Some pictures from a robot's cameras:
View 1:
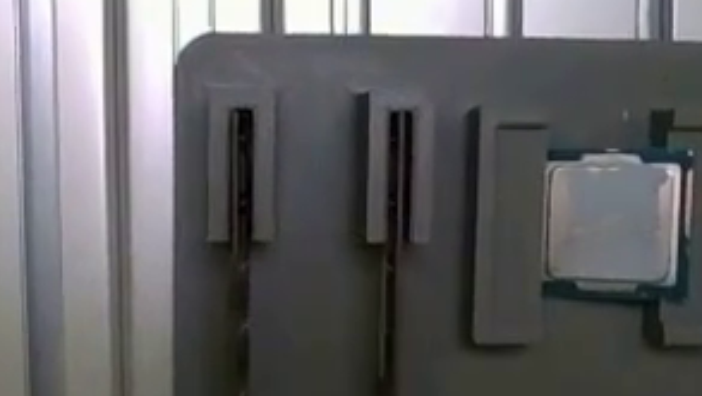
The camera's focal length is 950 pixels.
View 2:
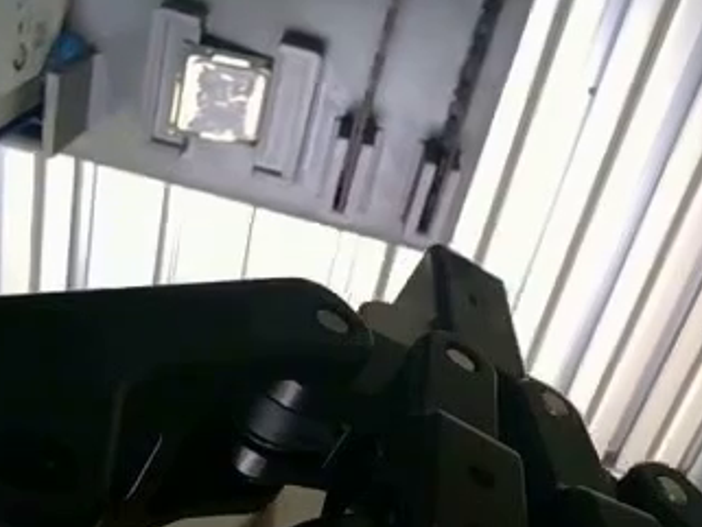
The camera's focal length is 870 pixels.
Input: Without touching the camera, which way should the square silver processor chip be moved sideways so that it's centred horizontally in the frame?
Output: Right.
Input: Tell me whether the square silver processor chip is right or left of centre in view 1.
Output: Right.
